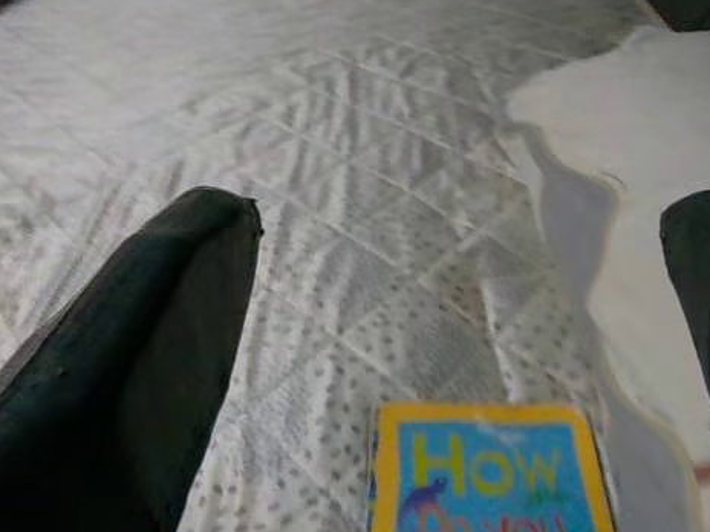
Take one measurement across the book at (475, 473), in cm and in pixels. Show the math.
Physical span ≈ 16.7 cm
Edge pixels: (369, 473), (602, 473)
Span in pixels = 602 − 369 = 233 px
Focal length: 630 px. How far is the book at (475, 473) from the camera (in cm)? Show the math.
Depth = focal length × physical span ÷ span in pixels = 630 × 16.7 ÷ 233 = 45.2 cm
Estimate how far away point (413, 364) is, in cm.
52.4
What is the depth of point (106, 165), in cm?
77.9
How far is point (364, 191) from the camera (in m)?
0.704
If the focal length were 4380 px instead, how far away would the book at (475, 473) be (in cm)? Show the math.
Depth = focal length × physical span ÷ span in pixels = 4380 × 16.7 ÷ 233 = 313.9 cm
